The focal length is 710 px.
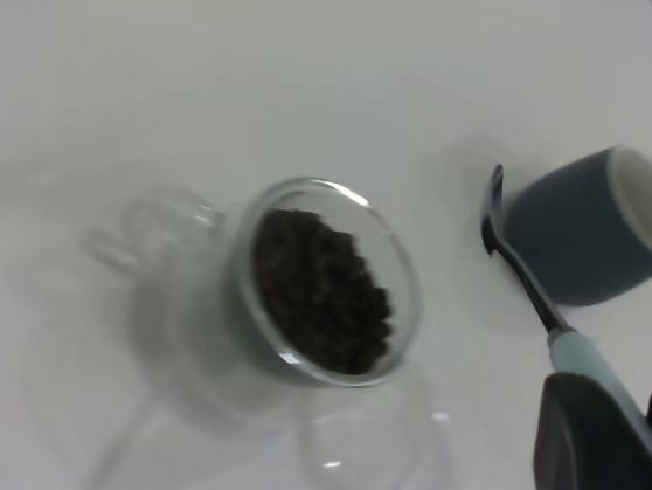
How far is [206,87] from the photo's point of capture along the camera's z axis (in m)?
0.387

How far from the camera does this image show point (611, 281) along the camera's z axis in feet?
1.440

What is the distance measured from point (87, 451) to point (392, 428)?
15.4 cm

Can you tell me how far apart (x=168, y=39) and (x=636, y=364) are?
39.0 cm

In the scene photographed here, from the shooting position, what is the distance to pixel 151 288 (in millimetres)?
321

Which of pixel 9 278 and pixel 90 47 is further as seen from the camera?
pixel 90 47

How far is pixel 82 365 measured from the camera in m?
0.290

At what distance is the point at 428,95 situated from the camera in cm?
50.6

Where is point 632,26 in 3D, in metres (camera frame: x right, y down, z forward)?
(0.336, -0.239, 0.789)

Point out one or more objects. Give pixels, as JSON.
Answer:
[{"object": "blue spoon", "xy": [587, 364]}]

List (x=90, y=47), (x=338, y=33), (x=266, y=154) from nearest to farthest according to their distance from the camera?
1. (x=90, y=47)
2. (x=266, y=154)
3. (x=338, y=33)

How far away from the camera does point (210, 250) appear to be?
0.346 metres

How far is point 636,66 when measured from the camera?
2.467 ft

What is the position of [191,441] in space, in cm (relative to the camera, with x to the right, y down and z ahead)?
(-5.7, 8.3, 30.2)

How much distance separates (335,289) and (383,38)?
0.272 metres

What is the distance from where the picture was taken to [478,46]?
57.4cm

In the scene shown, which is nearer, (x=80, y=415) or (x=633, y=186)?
(x=80, y=415)

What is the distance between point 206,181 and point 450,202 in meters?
0.179
